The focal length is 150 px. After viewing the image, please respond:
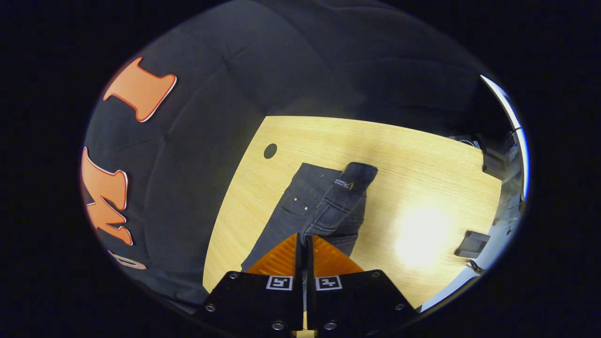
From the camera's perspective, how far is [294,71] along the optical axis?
1.734 feet

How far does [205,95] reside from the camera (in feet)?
1.070

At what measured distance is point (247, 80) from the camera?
0.403 metres

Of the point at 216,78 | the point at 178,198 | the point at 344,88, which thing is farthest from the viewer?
the point at 344,88

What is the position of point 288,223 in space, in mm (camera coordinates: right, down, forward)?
(-28, 128, 319)

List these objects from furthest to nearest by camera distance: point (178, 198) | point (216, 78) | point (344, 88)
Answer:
point (344, 88), point (178, 198), point (216, 78)

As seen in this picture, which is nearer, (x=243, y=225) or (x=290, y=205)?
(x=290, y=205)

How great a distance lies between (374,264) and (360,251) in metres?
0.042

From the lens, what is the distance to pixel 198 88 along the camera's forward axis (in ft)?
0.969

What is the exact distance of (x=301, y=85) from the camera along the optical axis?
60.6cm

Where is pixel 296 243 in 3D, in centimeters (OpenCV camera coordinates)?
(-0.4, 6.8, 11.6)

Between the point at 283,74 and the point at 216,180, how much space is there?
549mm

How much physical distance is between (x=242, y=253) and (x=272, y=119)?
53.7cm

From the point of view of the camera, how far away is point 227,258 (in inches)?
15.36

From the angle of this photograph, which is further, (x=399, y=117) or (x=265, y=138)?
(x=399, y=117)

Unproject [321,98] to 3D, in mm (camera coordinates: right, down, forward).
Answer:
(105, -432, 683)

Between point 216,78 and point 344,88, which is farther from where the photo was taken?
point 344,88

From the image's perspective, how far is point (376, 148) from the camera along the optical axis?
28.8 cm

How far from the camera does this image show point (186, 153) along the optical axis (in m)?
0.364

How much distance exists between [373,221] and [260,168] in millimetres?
359

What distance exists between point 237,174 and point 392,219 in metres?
0.502

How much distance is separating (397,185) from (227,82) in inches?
21.98

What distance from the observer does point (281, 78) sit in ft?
1.646
